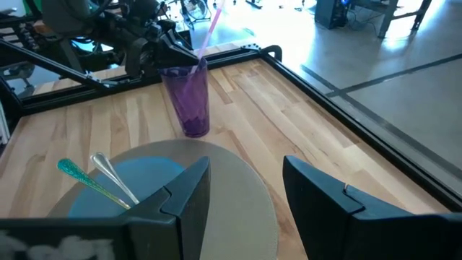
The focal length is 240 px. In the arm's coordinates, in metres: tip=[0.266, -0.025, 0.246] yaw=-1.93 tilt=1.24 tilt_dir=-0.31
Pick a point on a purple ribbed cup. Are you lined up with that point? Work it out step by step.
Purple ribbed cup: pixel (186, 85)
Where the gripper would land, going straight down: below the picture
Error right in the picture ≈ -0.104 m
Error up in the picture ≈ 0.303 m
Picture right, in the arm's axes = (cos(yaw), sin(yaw)) = (cos(-1.93), sin(-1.93)) = (-0.352, -0.936)
Picture up, in the arm's axes = (-sin(yaw), cos(yaw)) = (0.936, -0.352)
Move = error right * picture right + error up * picture up = -0.104 * (-0.352, -0.936) + 0.303 * (0.936, -0.352) = (0.320, -0.009) m
Target = tip + move = (0.266, -0.025) + (0.320, -0.009) = (0.586, -0.034) m
Length of the move = sqrt(0.320^2 + (-0.009)^2) = 0.320 m
Lined up (within 0.02 m)? 0.320 >= 0.02, so no
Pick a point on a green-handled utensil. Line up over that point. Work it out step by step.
Green-handled utensil: pixel (66, 165)
Where the gripper would land, going straight down: below the picture
Error right in the picture ≈ -0.274 m
Error up in the picture ≈ 0.159 m
Picture right, in the arm's axes = (cos(yaw), sin(yaw)) = (cos(-1.93), sin(-1.93)) = (-0.352, -0.936)
Picture up, in the arm's axes = (-sin(yaw), cos(yaw)) = (0.936, -0.352)
Move = error right * picture right + error up * picture up = -0.274 * (-0.352, -0.936) + 0.159 * (0.936, -0.352) = (0.245, 0.200) m
Target = tip + move = (0.266, -0.025) + (0.245, 0.200) = (0.511, 0.175) m
Length of the move = sqrt(0.245^2 + 0.200^2) = 0.316 m
Already lined up (within 0.02 m)? 0.316 >= 0.02, so no
